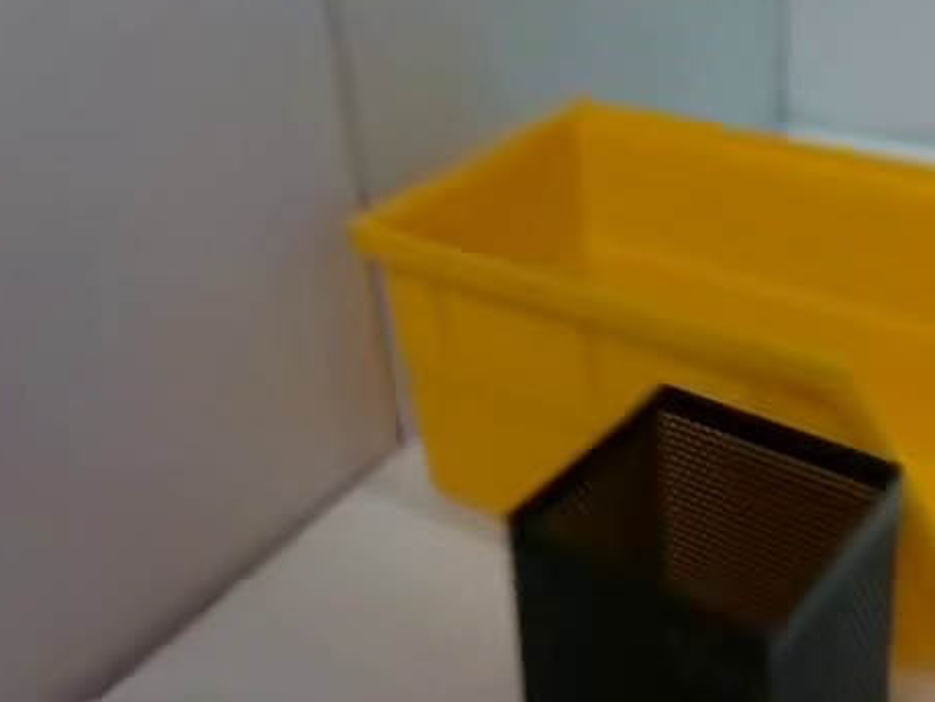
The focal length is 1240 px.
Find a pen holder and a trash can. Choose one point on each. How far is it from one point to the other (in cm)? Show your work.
Pen holder: pixel (715, 576), depth ≈ 35.0 cm
Trash can: pixel (756, 313), depth ≈ 49.5 cm
Difference in the image plane ≈ 7.1 cm
Depth difference = 49.5 − 35.0 = 14.5 cm
Distance = √(difference in the image plane² + depth difference²) = √(7.1² + 14.5²) = 16.1 cm
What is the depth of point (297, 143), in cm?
42.7
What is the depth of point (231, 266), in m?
0.412
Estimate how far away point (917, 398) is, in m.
0.469
